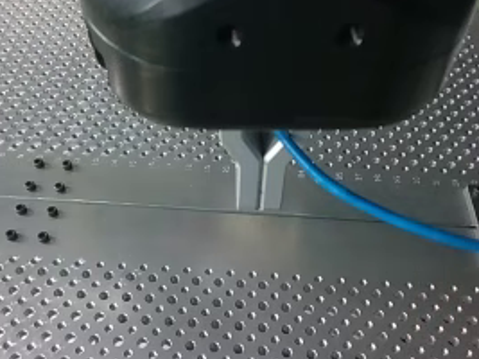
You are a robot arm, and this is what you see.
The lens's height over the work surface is 17.3in.
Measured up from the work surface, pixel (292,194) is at 0.0in.
